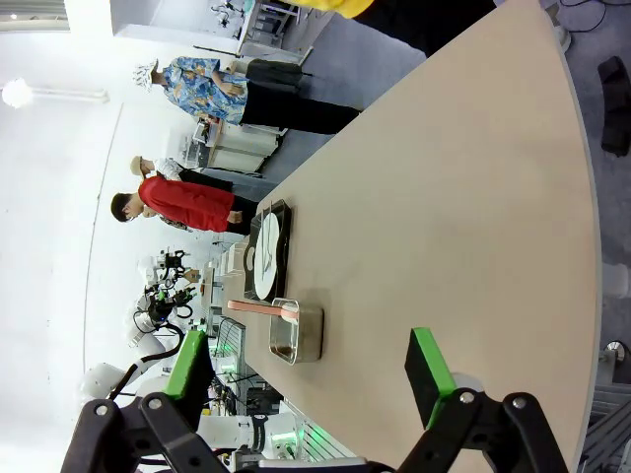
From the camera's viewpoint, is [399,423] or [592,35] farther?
[592,35]

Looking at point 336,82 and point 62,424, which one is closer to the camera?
point 336,82

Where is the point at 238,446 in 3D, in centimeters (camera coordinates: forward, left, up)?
(96.9, 24.5, -63.6)

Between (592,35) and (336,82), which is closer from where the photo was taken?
(592,35)

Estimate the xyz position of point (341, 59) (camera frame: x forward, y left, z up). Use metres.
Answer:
(2.994, -0.230, 1.691)

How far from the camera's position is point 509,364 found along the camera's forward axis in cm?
29.0

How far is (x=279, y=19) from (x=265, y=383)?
4.954m

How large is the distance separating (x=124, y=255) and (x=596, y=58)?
4.732m

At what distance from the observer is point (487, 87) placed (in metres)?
0.353

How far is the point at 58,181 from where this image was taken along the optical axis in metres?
3.657

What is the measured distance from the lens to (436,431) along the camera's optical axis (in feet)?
0.262

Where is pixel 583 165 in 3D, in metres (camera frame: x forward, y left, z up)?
(0.242, -0.229, 0.067)

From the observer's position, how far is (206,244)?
4585mm

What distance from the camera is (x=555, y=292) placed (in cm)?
25.9

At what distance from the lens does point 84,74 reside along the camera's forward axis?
11.753 ft

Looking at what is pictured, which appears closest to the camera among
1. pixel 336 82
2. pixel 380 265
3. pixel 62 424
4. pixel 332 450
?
pixel 380 265

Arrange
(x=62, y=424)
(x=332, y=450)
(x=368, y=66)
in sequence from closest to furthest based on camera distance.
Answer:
(x=332, y=450), (x=368, y=66), (x=62, y=424)

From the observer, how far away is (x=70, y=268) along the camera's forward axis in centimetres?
369.3

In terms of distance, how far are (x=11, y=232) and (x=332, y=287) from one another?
4.691 m

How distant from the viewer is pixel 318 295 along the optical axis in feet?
2.349

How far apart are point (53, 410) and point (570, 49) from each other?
577.9 cm

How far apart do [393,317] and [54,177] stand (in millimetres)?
4763

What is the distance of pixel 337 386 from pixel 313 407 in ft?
0.391
